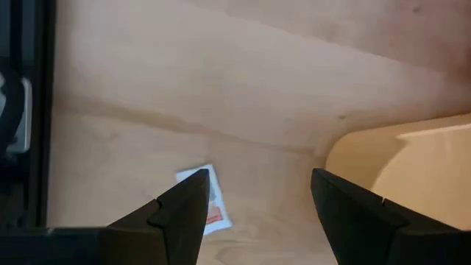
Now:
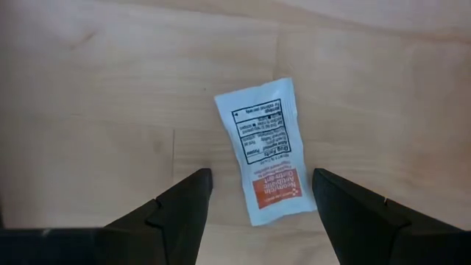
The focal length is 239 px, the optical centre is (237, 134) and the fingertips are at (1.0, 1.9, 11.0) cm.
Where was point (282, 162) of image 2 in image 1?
[212, 202]
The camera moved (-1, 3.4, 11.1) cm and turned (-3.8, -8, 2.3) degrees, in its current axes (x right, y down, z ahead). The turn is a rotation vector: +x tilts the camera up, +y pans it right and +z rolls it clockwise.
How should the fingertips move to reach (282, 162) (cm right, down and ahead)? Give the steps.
Match in image 1: (212, 202)
Lens distortion: small
Without the rotation = (212, 202) rotated by (3.8, 8, -2.3) degrees = (248, 185)
Shift in x = 248 - 282 = -34 px
Pixels from centre = 248 - 237 = 11 px
Depth = (focal length × move right - pixels from centre × move ahead) / shift = (239 × (-1) - 11 × 11.1) / (-34) = (-239 - 122.1) / (-34) = -361.1 / (-34) = 10.6 cm
Right of the camera = (x - centre x) × depth / focal length = (282 - 237) × 10.6 / 239 = 2.0 cm
Down from the camera = (y - centre y) × depth / focal length = (162 - 134) × 10.6 / 239 = 1.2 cm
Offset = (right, down, depth) - fingertips = (2.0, 1.2, 10.6) - (1.0, 1.9, 11.0) = (1.0, -0.7, -0.4) cm
Would closing now pinch that exact spot? yes
